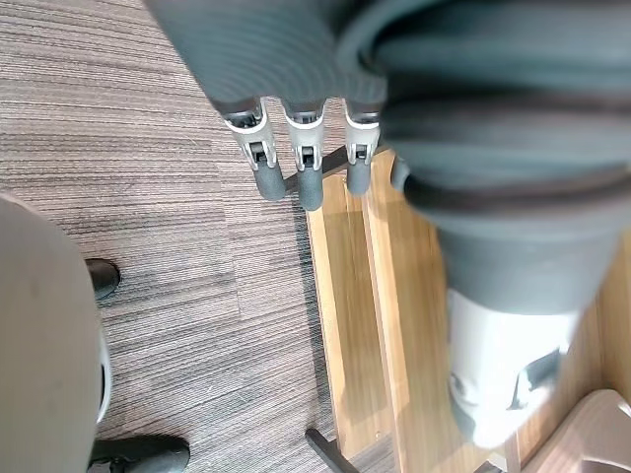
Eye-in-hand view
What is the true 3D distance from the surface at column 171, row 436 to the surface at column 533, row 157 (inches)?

My estimate is 25.0in.

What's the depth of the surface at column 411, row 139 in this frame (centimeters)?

4.9cm from the camera.

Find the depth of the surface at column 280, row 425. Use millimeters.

Looks like 598mm.

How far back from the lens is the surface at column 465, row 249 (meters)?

It's roughly 0.053m from the lens.

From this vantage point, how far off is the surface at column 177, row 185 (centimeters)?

50.3cm.

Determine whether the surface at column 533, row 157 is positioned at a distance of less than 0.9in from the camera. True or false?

False

